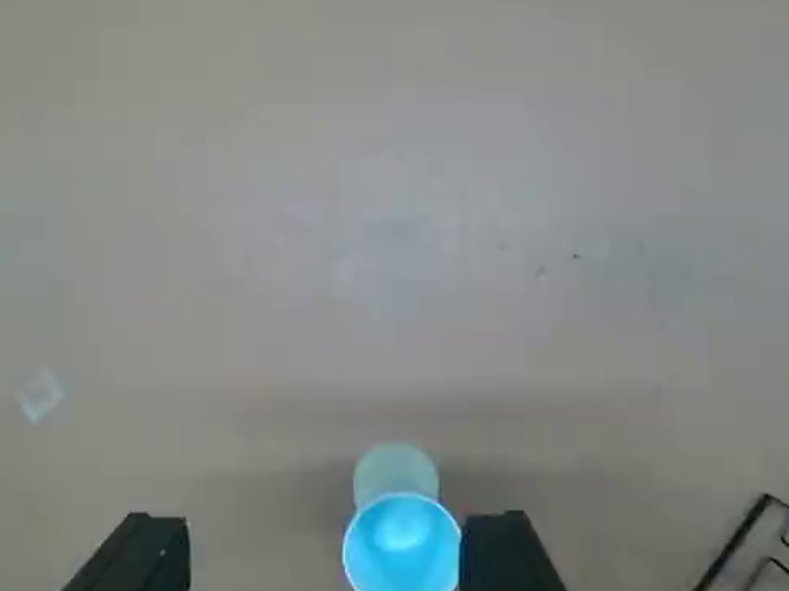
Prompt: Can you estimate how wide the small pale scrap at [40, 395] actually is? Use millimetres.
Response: I'd say 46 millimetres.

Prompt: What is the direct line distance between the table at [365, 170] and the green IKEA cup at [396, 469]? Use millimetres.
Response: It comes to 251 millimetres.

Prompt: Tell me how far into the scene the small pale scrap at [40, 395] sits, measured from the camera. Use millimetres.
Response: Estimated at 570 millimetres.

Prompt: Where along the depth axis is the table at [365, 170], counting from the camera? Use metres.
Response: Estimated at 0.547 metres.

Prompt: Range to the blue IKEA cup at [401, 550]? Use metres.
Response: Depth: 0.490 metres.

